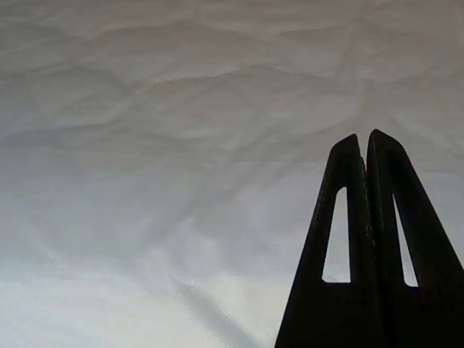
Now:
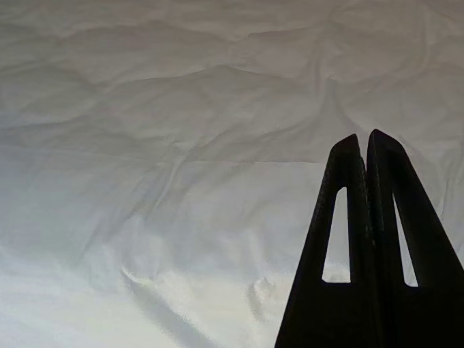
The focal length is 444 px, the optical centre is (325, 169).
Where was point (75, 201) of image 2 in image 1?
[121, 203]
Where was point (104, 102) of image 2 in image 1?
[140, 103]
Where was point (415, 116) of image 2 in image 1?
[457, 114]
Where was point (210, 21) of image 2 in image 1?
[238, 21]
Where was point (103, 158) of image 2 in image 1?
[146, 159]
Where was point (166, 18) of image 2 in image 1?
[193, 18]
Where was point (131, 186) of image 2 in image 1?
[178, 187]
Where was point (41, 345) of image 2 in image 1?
out of view
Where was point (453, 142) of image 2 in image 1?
out of view
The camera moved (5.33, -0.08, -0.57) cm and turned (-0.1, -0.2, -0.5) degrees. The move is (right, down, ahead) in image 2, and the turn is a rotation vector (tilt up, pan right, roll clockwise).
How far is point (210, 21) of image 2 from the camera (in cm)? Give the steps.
In image 1: (238, 21)
Lens distortion: small
With the camera's turn undone = (238, 21) rotated by (0.1, 0.2, 0.5) degrees = (241, 19)
Parallax in x = 241 - 210 = 31 px
Pixels from centre = 241 - 325 = -84 px
Depth = (focal length * move right - pixels from centre * move ahead) / parallax = (444 * 5.33 - (-84) * (-0.57)) / 31 = (2366.52 - 47.88) / 31 = 2318.64 / 31 = 74.8 cm
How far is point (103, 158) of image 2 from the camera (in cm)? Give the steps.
In image 1: (146, 159)
Lens distortion: small
With the camera's turn undone = (146, 159) rotated by (0.1, 0.2, 0.5) degrees = (148, 157)
Parallax in x = 148 - 103 = 45 px
Pixels from centre = 148 - 325 = -177 px
Depth = (focal length * move right - pixels from centre * move ahead) / parallax = (444 * 5.33 - (-177) * (-0.57)) / 45 = (2366.52 - 100.89) / 45 = 2265.63 / 45 = 50.3 cm
